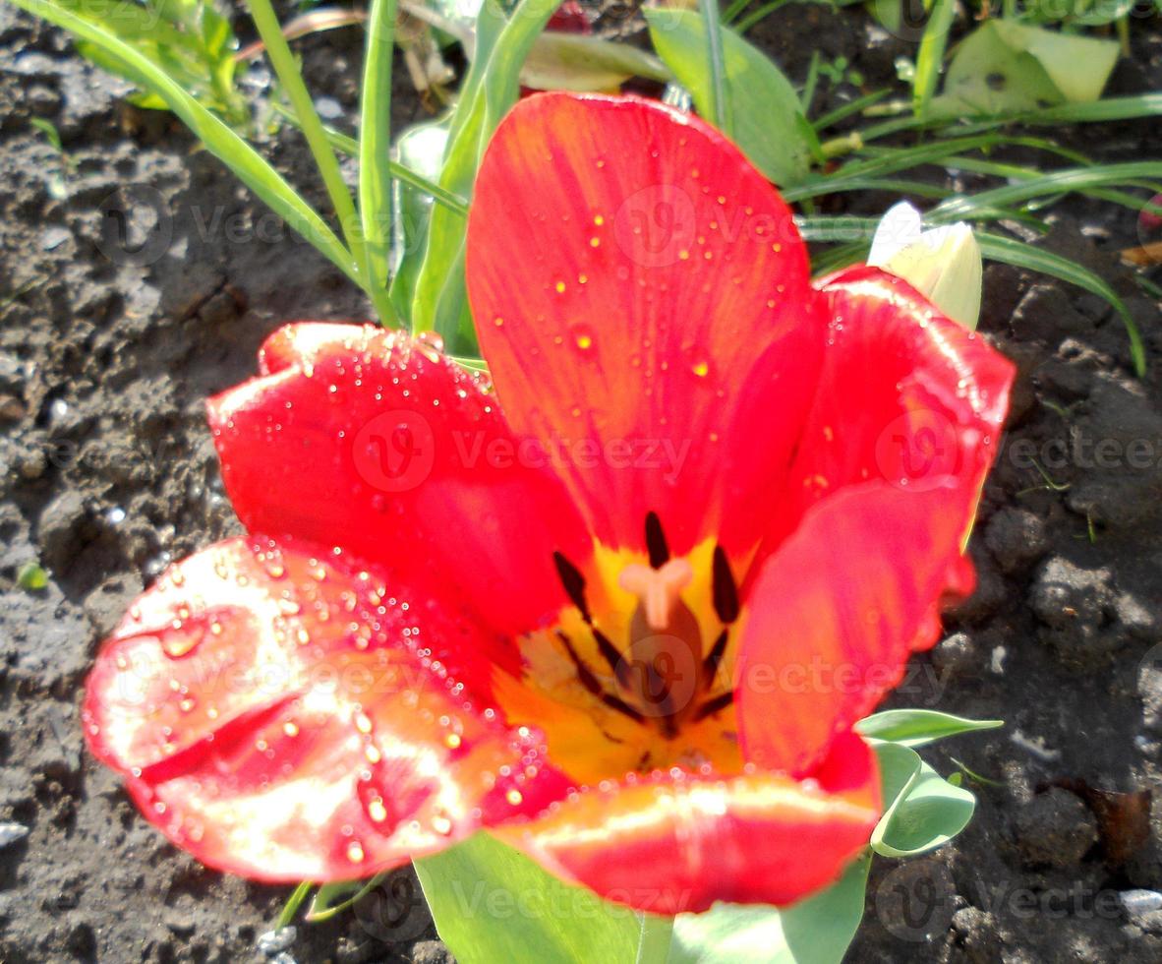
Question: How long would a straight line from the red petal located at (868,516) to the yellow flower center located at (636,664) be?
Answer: About 7.1 cm

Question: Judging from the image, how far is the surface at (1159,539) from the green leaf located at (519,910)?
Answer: About 14.4 cm

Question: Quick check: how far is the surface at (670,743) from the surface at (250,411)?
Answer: About 7.2 cm

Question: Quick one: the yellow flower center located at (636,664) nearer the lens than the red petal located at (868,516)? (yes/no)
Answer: No

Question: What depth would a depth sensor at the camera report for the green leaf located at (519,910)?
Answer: About 23.4 cm

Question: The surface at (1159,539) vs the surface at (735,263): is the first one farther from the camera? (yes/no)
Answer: Yes

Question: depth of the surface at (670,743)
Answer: About 23.0 cm

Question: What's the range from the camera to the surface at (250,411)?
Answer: About 21.1 cm

